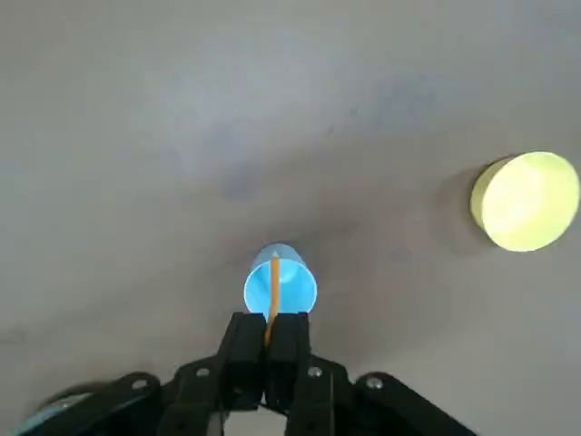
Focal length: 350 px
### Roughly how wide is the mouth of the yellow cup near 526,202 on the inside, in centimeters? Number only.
11.1

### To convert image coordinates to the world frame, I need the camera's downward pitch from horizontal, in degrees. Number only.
76

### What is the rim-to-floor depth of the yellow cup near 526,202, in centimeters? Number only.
4.3

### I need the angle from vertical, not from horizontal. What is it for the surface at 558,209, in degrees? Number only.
21

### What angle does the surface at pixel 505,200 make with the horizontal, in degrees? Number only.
1

